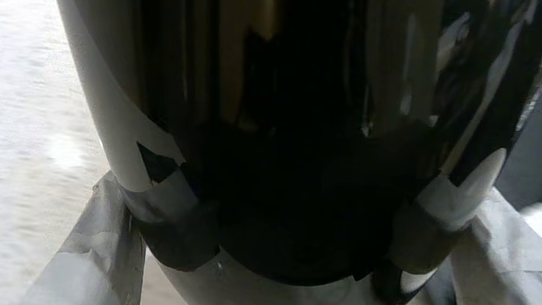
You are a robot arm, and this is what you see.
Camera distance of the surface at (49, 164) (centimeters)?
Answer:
That's 23.1 cm.
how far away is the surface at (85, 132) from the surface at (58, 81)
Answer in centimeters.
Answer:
About 5.0 cm apart.
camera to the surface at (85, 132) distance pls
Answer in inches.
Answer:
Depth: 9.6 in.
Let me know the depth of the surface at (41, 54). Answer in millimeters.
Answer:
Estimated at 284 mm.
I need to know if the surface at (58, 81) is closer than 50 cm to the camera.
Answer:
Yep.
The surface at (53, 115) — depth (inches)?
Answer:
About 9.9 in.
